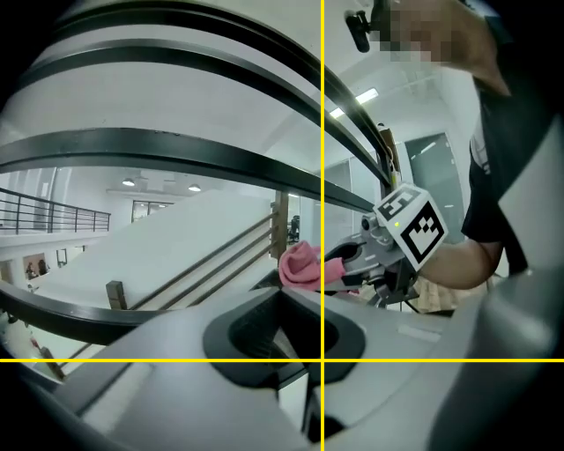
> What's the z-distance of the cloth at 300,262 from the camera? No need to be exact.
18 cm
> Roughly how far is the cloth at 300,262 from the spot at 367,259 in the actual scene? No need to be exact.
9 cm
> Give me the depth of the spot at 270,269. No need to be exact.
165 cm
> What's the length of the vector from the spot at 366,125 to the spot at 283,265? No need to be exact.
57 cm
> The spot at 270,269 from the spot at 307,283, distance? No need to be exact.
158 cm
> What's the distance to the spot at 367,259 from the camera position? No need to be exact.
15 cm
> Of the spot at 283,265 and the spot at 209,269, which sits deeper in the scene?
The spot at 209,269
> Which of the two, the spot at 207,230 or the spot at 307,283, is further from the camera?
The spot at 207,230
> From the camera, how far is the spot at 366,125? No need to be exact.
38 cm
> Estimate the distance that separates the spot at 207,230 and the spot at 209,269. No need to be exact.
41 cm
